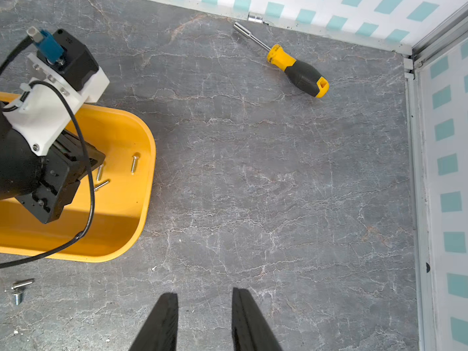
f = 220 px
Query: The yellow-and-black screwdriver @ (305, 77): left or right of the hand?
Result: right
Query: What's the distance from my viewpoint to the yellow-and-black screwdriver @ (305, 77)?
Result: about 0.352 m
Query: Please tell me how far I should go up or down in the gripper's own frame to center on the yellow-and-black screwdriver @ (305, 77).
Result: up by 0.071 m
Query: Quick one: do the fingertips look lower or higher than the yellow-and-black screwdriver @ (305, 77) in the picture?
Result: lower
